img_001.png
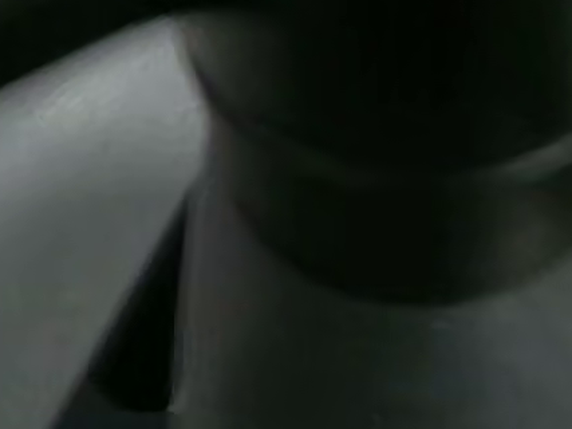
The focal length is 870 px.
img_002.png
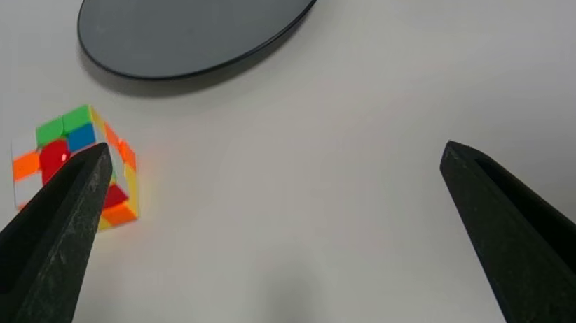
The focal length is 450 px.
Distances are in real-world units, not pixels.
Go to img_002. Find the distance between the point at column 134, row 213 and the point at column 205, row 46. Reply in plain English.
The segment joining the point at column 134, row 213 and the point at column 205, row 46 has a length of 149 millimetres.
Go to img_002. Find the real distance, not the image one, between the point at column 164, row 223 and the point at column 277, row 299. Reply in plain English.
The segment joining the point at column 164, row 223 and the point at column 277, row 299 has a length of 91 millimetres.
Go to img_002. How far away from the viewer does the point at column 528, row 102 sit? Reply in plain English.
The camera sees the point at column 528, row 102 at a depth of 283 millimetres.
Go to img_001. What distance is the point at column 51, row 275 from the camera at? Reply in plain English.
The camera is separated from the point at column 51, row 275 by 192 millimetres.
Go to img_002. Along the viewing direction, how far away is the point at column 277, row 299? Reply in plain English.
The camera is separated from the point at column 277, row 299 by 246 millimetres.
